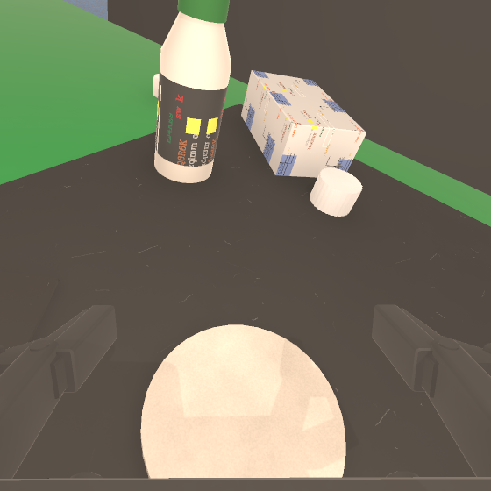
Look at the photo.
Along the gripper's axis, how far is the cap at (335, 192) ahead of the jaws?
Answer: 16.1 cm.
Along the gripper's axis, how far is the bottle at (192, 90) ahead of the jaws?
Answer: 12.6 cm.
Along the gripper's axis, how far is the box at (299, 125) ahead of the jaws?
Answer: 18.1 cm.
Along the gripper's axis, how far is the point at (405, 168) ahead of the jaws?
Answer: 28.8 cm.
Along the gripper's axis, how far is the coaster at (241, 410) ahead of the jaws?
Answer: 2.0 cm.
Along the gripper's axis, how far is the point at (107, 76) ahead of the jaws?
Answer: 30.2 cm.
